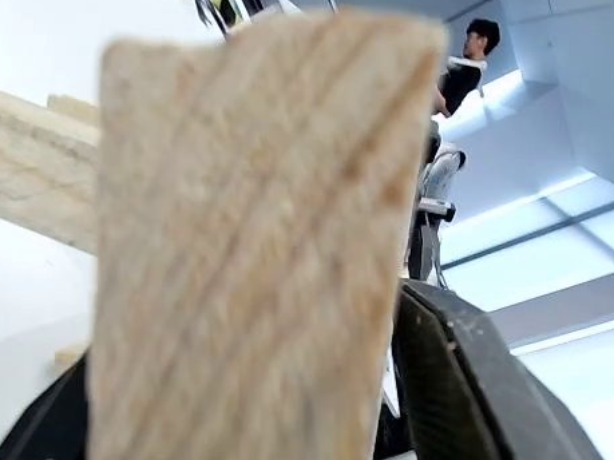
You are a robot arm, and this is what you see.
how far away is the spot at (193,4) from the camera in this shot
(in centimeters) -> Somewhere near 86.8 centimeters.
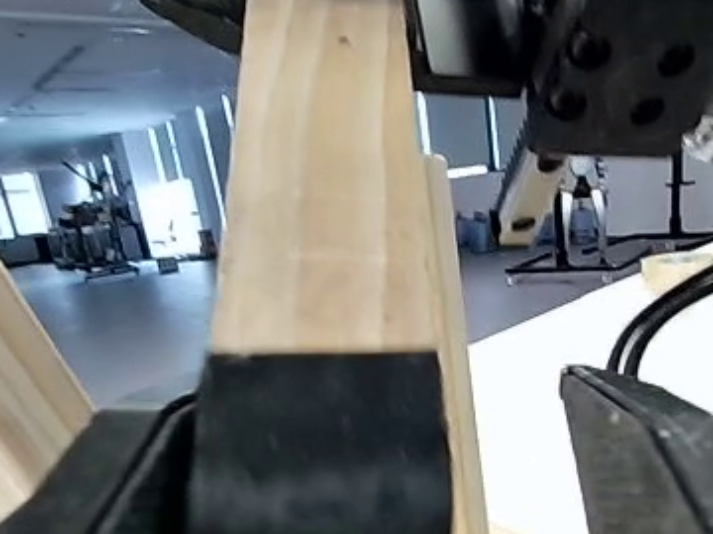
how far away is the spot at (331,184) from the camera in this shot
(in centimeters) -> Somewhere near 9.7 centimeters.
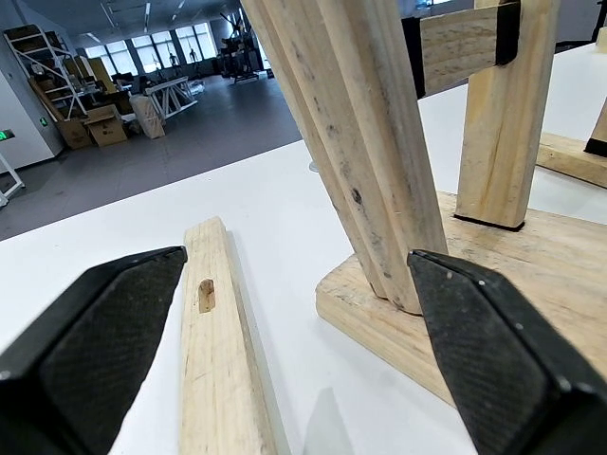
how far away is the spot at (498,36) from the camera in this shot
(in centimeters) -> Somewhere near 12.7 centimeters.
